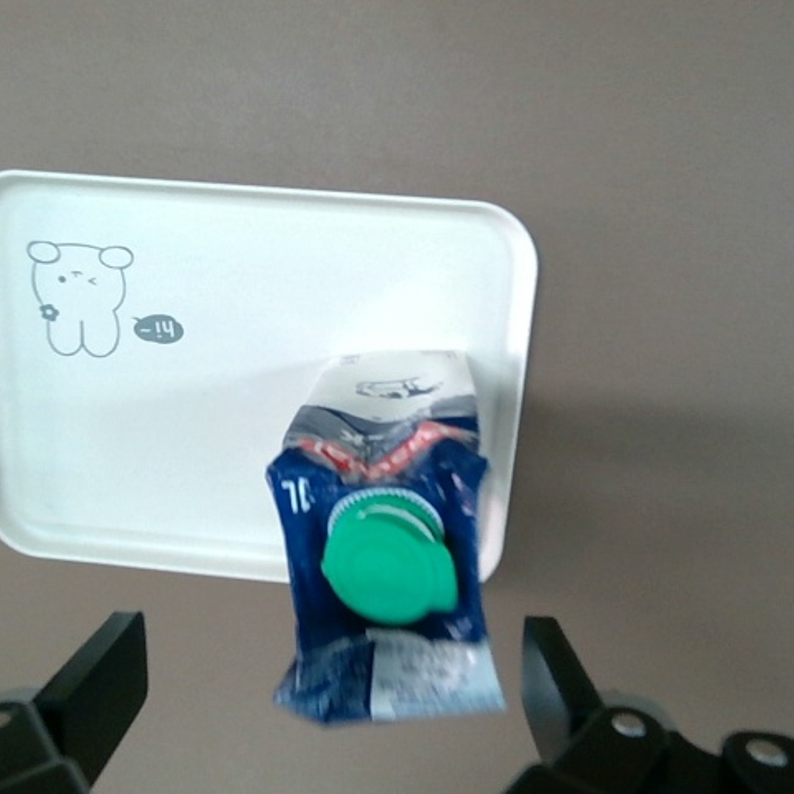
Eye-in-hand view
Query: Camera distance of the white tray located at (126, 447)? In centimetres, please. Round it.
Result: 38 cm
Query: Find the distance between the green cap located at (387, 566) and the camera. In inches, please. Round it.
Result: 7 in
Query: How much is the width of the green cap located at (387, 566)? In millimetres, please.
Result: 34 mm
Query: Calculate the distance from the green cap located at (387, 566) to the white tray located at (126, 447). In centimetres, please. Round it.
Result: 26 cm
